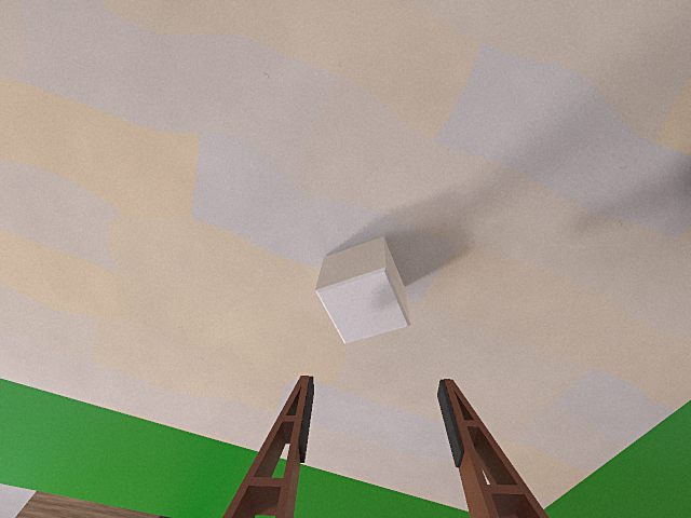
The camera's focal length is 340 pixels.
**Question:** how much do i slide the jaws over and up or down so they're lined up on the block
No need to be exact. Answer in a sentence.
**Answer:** Jog 0.01 metres left and 0.03 metres up.

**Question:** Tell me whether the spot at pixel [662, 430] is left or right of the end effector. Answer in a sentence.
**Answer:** For the spot at pixel [662, 430], it's right.

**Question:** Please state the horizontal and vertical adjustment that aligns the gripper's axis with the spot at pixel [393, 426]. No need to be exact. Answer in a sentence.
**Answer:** Correction is 0.02 metres right and 0.11 metres down.

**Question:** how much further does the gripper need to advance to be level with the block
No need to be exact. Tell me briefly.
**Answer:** The block: 0.03 metres.

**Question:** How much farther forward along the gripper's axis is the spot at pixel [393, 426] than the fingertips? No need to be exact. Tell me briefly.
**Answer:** 0.06 metres from the fingertips.

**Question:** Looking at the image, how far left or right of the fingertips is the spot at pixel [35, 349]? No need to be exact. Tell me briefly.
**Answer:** About 0.23 metres left.

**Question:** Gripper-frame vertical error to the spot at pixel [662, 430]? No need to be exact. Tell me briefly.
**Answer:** Estimate: 0.10 metres down.

